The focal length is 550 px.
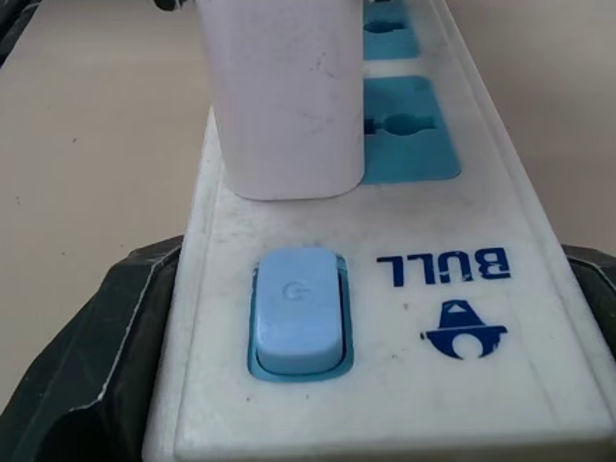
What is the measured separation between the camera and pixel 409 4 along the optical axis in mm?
138

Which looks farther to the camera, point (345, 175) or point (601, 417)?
point (345, 175)

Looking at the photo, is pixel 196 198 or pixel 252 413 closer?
pixel 252 413

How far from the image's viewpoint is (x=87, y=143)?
6.51 inches

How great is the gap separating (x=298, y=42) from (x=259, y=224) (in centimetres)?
2.8

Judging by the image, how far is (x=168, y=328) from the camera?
0.239 feet

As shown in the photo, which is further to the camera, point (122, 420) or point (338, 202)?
point (338, 202)

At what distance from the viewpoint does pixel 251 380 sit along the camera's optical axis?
6.7 centimetres

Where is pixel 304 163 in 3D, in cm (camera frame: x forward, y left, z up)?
(8.4, 0.1, 1.0)

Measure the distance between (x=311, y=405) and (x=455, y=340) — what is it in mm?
20

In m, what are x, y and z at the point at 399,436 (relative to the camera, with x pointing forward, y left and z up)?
(0.062, -0.010, -0.023)

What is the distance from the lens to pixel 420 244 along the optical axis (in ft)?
0.26

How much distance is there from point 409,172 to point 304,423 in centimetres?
4.5

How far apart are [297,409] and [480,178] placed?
0.05 meters

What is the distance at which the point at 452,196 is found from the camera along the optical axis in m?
0.09

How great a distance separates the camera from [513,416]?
2.46 inches

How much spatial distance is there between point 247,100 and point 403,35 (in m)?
0.06

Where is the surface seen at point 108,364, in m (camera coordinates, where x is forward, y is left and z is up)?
(0.063, 0.022, -0.015)

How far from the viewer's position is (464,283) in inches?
2.92

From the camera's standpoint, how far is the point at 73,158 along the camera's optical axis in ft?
0.53
